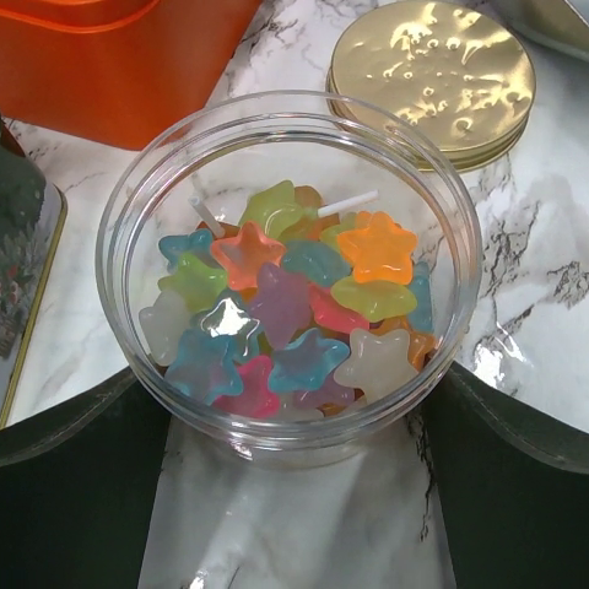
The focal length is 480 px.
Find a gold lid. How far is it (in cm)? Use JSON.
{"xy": [436, 64], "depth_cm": 19.4}
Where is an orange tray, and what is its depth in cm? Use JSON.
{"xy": [101, 70], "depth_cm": 15.3}
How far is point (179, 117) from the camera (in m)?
0.185
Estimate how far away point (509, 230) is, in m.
0.177
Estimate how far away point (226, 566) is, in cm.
13.3
